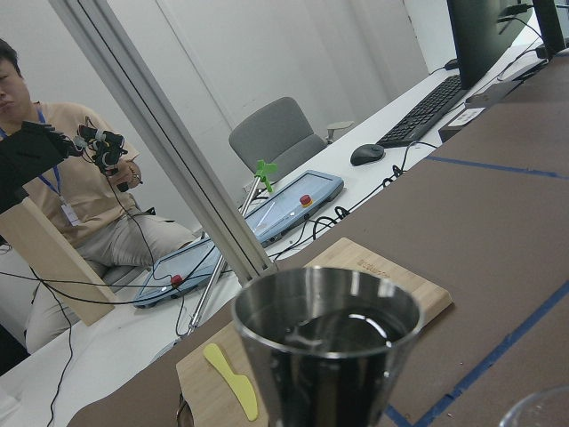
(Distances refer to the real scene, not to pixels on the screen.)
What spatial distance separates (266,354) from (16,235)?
1.12m

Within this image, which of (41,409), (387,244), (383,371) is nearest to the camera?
(383,371)

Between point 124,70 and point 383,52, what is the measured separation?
2.23m

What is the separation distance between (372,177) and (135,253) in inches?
36.72

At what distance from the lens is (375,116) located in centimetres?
152.2

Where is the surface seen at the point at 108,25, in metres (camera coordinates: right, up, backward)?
(-0.231, 0.249, -0.538)

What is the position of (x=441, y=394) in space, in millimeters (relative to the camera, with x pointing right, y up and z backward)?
(148, -169, -390)

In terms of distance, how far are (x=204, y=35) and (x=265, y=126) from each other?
81.3 centimetres

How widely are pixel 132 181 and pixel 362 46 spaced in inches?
66.45

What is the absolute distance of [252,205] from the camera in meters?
1.32

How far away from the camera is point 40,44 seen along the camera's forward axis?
83.64 inches

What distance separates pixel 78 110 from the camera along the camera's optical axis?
1.70m

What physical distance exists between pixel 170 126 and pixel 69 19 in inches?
7.01

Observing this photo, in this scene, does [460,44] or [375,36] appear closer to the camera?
[460,44]

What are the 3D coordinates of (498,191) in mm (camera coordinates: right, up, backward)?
(313, 35, -606)

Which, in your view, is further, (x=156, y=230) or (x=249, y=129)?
(x=249, y=129)

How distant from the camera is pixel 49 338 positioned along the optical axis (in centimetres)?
132.5

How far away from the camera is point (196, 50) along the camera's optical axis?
2445mm

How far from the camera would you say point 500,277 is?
0.47 meters

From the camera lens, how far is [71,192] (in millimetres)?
1571

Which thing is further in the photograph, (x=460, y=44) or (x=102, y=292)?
(x=102, y=292)

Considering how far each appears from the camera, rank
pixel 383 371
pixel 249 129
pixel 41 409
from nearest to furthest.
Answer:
1. pixel 383 371
2. pixel 41 409
3. pixel 249 129

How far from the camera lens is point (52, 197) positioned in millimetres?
1545
